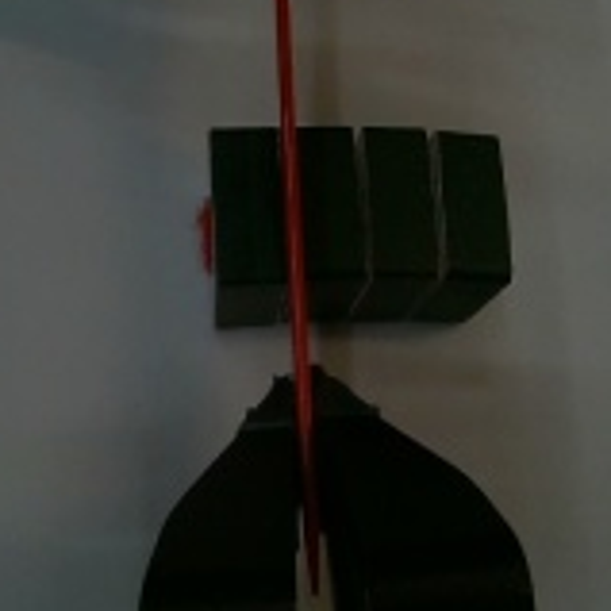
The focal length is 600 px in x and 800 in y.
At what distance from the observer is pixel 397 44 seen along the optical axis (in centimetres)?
21.8

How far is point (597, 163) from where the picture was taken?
0.713 ft

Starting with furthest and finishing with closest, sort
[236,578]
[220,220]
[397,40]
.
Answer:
[397,40]
[220,220]
[236,578]

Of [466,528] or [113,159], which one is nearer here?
[466,528]

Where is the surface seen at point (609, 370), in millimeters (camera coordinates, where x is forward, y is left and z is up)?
(199, -101, -16)

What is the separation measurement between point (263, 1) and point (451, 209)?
9.5 cm

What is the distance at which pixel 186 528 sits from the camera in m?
0.082

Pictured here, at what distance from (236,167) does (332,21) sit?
0.077m

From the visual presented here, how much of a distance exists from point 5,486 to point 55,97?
3.75 inches

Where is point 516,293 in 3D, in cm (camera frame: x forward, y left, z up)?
(20.1, -7.1, 0.3)

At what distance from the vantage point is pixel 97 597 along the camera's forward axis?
162 mm

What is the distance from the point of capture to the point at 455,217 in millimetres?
165

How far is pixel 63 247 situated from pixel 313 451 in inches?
4.37

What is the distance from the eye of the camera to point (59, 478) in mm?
168

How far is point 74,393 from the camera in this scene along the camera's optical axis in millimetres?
174

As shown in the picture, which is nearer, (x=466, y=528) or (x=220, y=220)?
(x=466, y=528)

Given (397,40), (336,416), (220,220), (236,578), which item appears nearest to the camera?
(236,578)

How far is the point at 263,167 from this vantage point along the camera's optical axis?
6.45 inches

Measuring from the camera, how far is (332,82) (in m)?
0.209

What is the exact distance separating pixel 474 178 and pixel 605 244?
0.072 meters

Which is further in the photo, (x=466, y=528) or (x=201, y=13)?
(x=201, y=13)

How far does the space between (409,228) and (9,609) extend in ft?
0.441

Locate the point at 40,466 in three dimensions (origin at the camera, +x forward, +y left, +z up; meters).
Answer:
(0.168, 0.076, -0.035)
